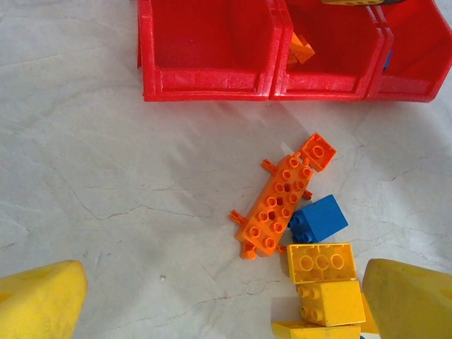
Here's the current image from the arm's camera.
Operator: Which lies at a smaller distance from the gripper's fingertips, the blue brick located at x=314, y=222 or the orange lego located at x=316, y=150?
Robot: The blue brick.
Operator: Which side of the image should the yellow brick located at x=332, y=304 move toward to become horizontally centred?
Robot: Left.
Operator: Vertically in the frame, which direction is the yellow brick located at x=332, y=304 from the orange lego located at x=316, y=150: down or up?
Robot: Down.
